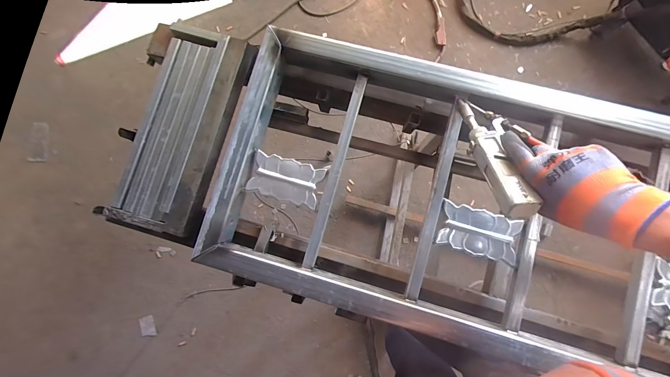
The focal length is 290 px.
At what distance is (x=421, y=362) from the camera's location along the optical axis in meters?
0.698

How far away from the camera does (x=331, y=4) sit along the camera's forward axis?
162.0cm

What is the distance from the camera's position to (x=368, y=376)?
132.3 cm

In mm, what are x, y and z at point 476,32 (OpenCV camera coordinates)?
(728, -802, 1505)

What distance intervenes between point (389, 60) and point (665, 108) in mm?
1627

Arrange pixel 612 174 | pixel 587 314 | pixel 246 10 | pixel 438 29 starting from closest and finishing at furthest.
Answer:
pixel 612 174, pixel 587 314, pixel 438 29, pixel 246 10

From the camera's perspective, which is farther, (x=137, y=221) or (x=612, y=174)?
(x=137, y=221)

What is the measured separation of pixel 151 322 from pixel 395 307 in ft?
4.897

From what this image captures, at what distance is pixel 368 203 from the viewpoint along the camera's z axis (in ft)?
4.483

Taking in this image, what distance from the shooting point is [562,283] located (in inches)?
51.83

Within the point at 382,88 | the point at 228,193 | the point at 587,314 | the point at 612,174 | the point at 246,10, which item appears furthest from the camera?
the point at 246,10

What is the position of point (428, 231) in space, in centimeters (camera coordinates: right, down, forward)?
(15.9, 7.3, 49.7)

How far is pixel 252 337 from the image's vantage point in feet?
4.401

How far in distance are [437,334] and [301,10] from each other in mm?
1728

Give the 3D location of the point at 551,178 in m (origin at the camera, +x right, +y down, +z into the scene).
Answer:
(0.253, -0.012, 0.342)

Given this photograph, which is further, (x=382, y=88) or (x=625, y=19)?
(x=625, y=19)

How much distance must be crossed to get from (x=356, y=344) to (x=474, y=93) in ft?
4.021

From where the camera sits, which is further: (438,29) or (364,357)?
(438,29)

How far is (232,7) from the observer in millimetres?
1697

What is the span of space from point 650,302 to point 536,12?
1.583 meters

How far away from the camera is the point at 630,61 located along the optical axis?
4.599ft

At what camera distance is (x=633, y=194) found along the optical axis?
0.307 meters

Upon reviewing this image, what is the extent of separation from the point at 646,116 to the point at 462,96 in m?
0.290
